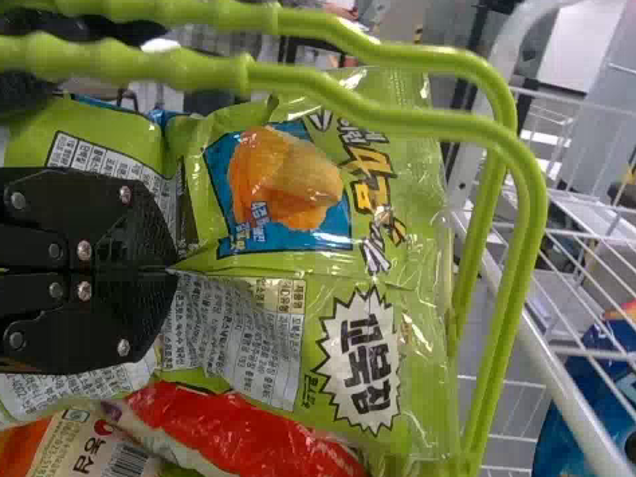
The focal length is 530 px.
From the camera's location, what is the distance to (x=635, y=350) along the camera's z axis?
357 mm

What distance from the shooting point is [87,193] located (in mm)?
133

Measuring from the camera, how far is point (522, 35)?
0.36 metres

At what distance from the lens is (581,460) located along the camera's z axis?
0.37m

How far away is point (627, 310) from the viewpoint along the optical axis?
390 mm

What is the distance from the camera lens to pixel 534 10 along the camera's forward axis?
0.36m

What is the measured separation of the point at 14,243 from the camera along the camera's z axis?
11.5cm
